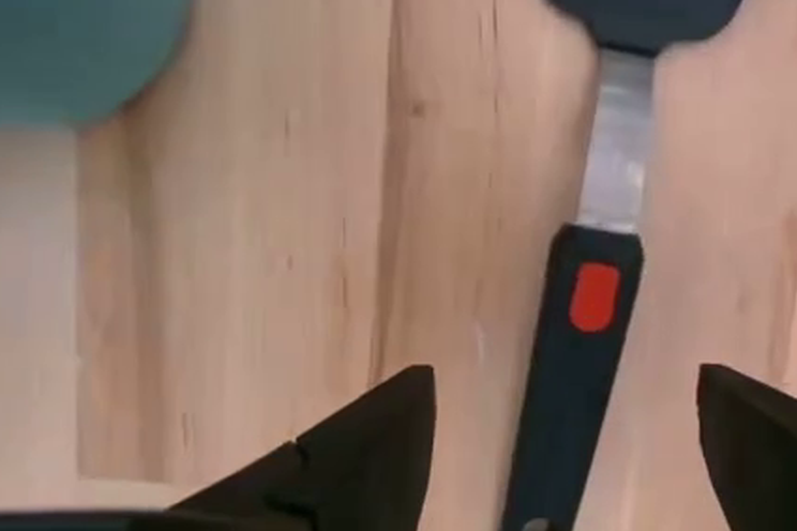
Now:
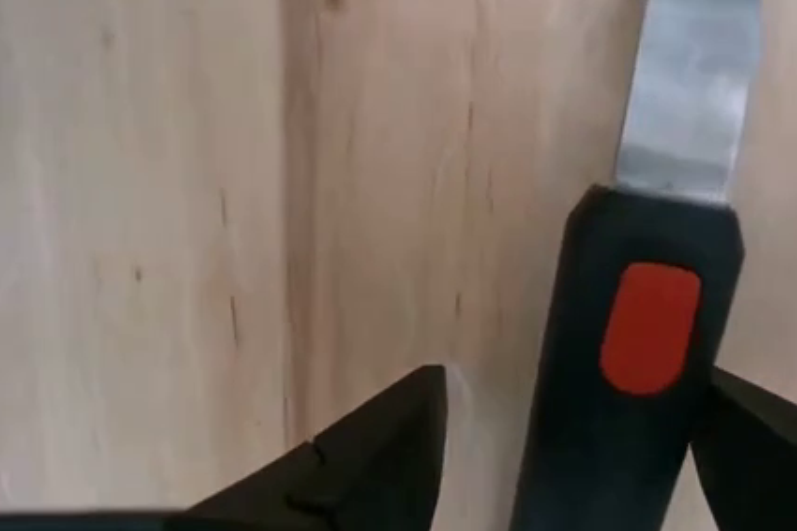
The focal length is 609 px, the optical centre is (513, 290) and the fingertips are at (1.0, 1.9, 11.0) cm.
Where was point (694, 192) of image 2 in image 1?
[618, 226]
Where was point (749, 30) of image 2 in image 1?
[646, 138]
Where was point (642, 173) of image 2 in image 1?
[590, 215]
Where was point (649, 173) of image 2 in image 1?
[594, 215]
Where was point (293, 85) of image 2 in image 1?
[390, 156]
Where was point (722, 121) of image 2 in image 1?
[631, 188]
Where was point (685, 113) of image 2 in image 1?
[611, 184]
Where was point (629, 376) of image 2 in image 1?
[585, 322]
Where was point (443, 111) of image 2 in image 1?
[474, 178]
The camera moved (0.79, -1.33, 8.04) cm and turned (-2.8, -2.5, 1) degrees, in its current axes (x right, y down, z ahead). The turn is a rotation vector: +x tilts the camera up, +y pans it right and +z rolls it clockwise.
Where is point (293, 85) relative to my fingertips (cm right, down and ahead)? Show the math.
Match in image 1: (390, 156)
Lens distortion: small
Corrected for the turn = (390, 156) rotated by (2.8, 2.5, -1) degrees = (414, 128)
Shift in x = 414 - 293 = 121 px
Pixels from centre = 414 - 513 = -99 px
Depth = (focal length * move right - pixels from centre * move ahead) / shift = (609 * 0.79 - (-99) * 8.04) / 121 = (481.11 - (-795.96)) / 121 = 1277.07 / 121 = 10.6 cm
Right of the camera = (x - centre x) * depth / focal length = (293 - 513) * 10.6 / 609 = -3.8 cm
Down from the camera = (y - centre y) * depth / focal length = (85 - 290) * 10.6 / 609 = -3.6 cm
Offset = (right, down, depth) - fingertips = (-3.8, -3.6, 10.6) - (1.0, 1.9, 11.0) = (-4.8, -5.5, -0.4) cm
Between the fingers? no
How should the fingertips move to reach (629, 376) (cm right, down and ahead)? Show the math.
Match in image 1: (585, 322)
Lens distortion: small
Corrected for the turn = (585, 322) rotated by (2.8, 2.5, -1) degrees = (612, 291)
Shift in y = 291 - 376 = -85 px
Pixels from centre = 291 - 290 = 1 px
Depth = (focal length * move down - pixels from centre * move ahead) / shift = (609 * (-1.33) - 1 * 8.04) / (-85) = (-809.97 - 8.04) / (-85) = -818.01 / (-85) = 9.6 cm
Right of the camera = (x - centre x) * depth / focal length = (629 - 513) * 9.6 / 609 = 1.8 cm
Down from the camera = (y - centre y) * depth / focal length = (376 - 290) * 9.6 / 609 = 1.4 cm
Offset = (right, down, depth) - fingertips = (1.8, 1.4, 9.6) - (1.0, 1.9, 11.0) = (0.8, -0.5, -1.4) cm
Between the fingers? yes
